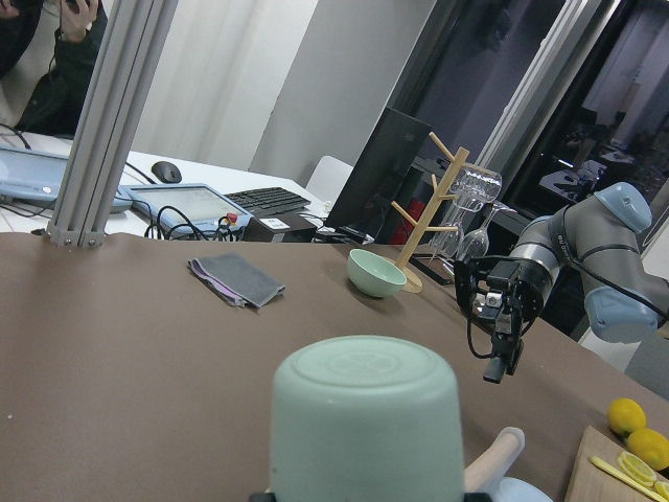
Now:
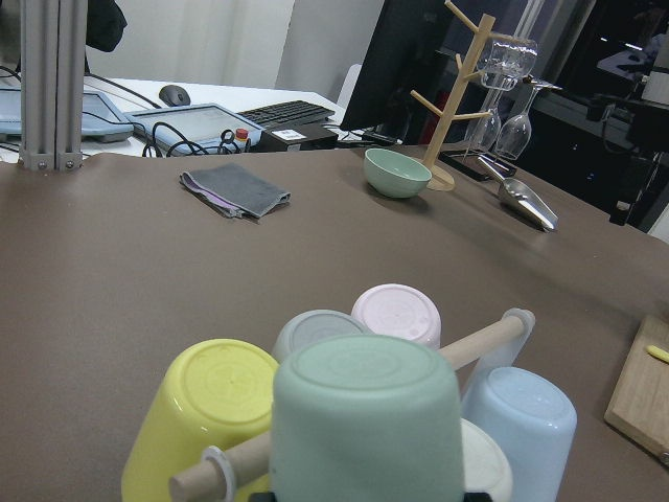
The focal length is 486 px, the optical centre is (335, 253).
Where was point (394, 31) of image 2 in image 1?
[381, 148]
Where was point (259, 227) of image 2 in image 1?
[259, 317]
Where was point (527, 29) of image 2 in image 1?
[489, 156]
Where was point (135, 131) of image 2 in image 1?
[133, 206]
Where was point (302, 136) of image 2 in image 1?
[286, 226]
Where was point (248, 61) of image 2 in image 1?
[227, 139]
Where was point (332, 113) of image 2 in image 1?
[308, 203]
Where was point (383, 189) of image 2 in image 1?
[362, 288]
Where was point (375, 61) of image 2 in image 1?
[362, 171]
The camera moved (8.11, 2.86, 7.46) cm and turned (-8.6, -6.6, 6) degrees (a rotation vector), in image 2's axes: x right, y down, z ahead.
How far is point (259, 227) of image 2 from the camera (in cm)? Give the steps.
Match in image 1: (259, 317)
Lens distortion: small
Corrected for the turn = (259, 317) rotated by (8.6, 6.6, -6) degrees = (319, 248)
Disparity in x = 319 − 259 = 60 px
Pixels from centre = 319 − 335 = -16 px
Depth = (focal length × move right − pixels from centre × move ahead) / disparity = (486 × 8.11 − (-16) × 7.46) / 60 = (3941.46 − (-119.36)) / 60 = 4060.82 / 60 = 67.7 cm
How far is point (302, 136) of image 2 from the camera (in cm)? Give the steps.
Match in image 1: (286, 226)
Lens distortion: small
Corrected for the turn = (286, 226) rotated by (8.6, 6.6, -6) degrees = (335, 154)
Disparity in x = 335 − 302 = 33 px
Pixels from centre = 335 − 335 = 0 px
Depth = (focal length × move right − pixels from centre × move ahead) / disparity = (486 × 8.11 − 0 × 7.46) / 33 = (3941.46 − 0) / 33 = 3941.46 / 33 = 119.4 cm
